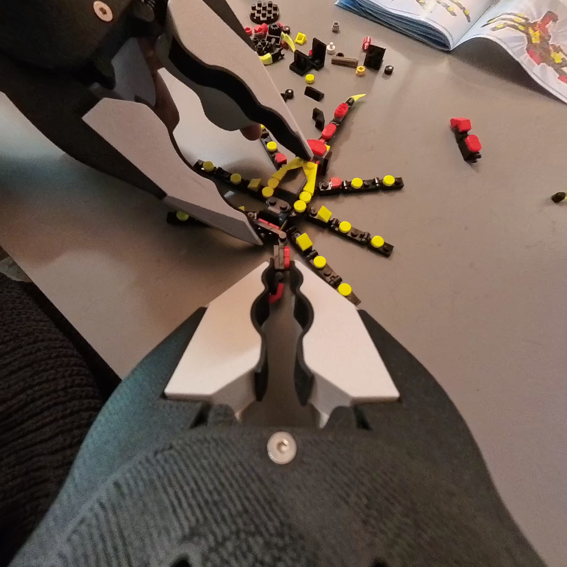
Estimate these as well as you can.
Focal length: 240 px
| point column 37, row 14 depth (from camera) | 0.08 metres |
| point column 517, row 421 depth (from camera) | 0.13 metres |
| point column 292, row 242 depth (from camera) | 0.17 metres |
| point column 221, row 21 depth (from camera) | 0.12 metres |
| point column 523, row 189 depth (from camera) | 0.18 metres |
